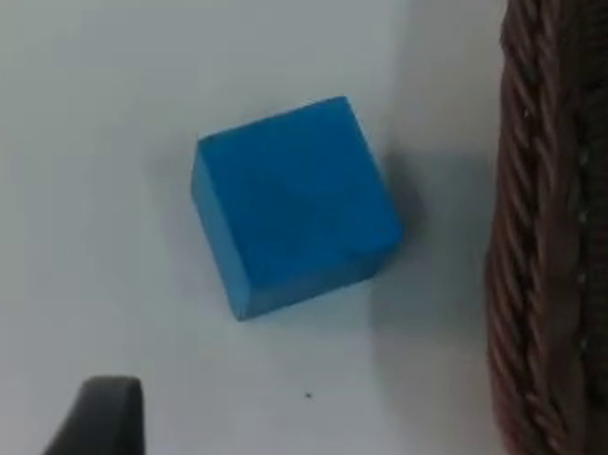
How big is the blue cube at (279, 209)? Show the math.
True size ≈ 5.8 cm
Opposite edges: (207, 234), (380, 176)
Size in pixels = sqrt((380 - 207)^2 + (234 - 176)^2) = 182 px
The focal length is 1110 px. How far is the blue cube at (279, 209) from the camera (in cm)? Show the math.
Distance = focal length * true size / size in pixels = 1110 * 5.8 / 182 = 35.4 cm
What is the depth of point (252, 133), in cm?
33.6
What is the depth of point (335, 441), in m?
0.350
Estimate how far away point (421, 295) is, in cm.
36.8
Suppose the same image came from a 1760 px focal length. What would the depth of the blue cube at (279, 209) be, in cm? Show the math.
Distance = focal length * true size / size in pixels = 1760 * 5.8 / 182 = 56.1 cm
